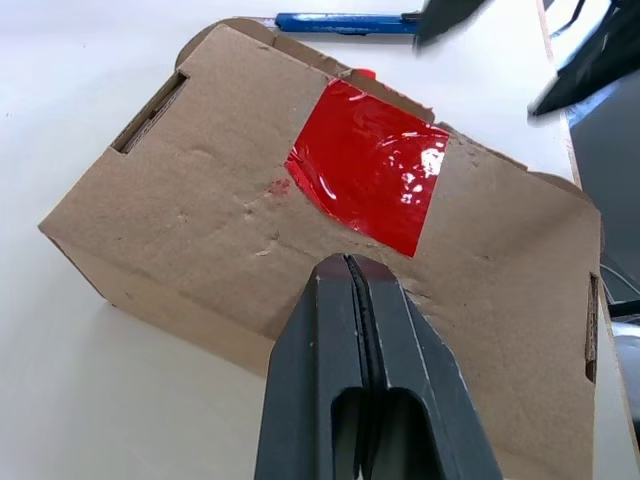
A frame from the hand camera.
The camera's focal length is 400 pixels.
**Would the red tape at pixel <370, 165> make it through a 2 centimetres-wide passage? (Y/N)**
N

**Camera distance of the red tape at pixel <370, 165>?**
approximately 12.2 centimetres

